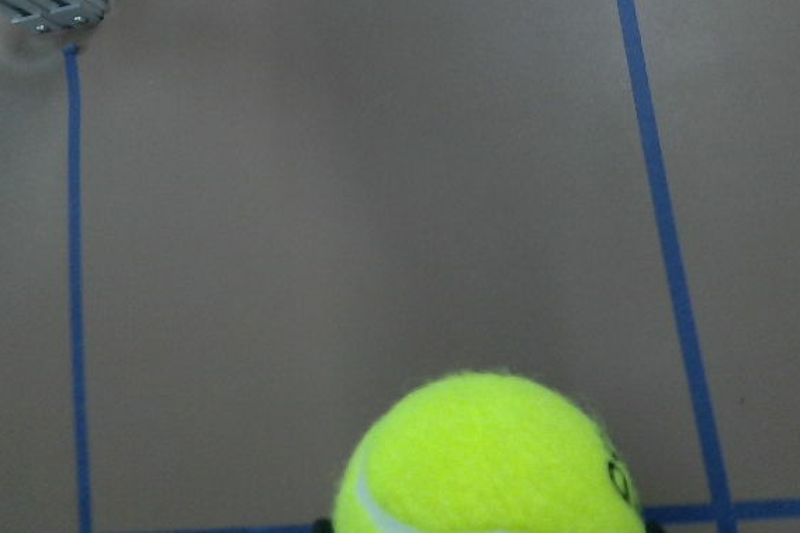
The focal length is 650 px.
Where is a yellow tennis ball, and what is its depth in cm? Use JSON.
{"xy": [416, 470], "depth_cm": 13.8}
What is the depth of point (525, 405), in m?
0.148
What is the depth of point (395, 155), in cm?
42.0
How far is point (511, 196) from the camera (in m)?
0.399
